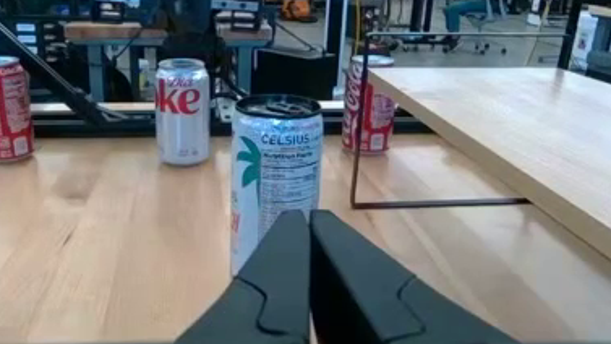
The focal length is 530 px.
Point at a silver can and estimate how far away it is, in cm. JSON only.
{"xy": [182, 111], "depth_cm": 61.5}
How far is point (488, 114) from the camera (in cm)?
35.9
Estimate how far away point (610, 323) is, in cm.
37.6
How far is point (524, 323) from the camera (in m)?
0.375
